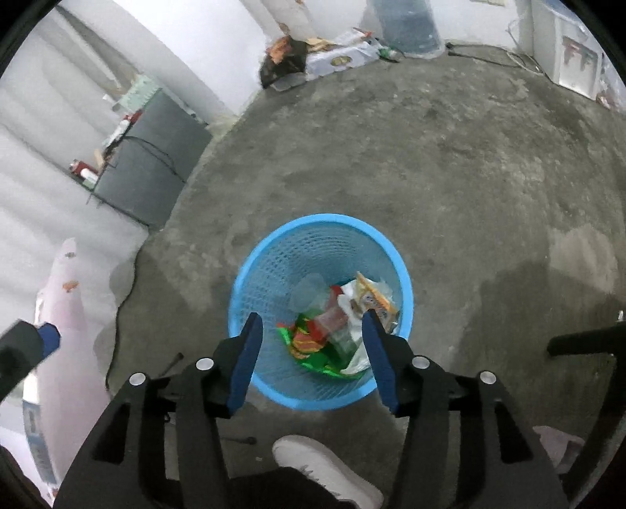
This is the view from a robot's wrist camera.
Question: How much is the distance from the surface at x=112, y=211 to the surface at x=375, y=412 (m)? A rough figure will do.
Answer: 1.30

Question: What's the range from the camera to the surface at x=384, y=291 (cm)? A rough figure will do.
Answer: 29

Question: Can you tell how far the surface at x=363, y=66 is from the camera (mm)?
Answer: 774

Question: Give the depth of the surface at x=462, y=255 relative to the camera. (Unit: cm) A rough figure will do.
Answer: 41

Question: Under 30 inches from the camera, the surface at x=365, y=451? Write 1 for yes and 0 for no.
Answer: 1

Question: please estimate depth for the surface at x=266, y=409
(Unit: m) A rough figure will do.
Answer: 0.48

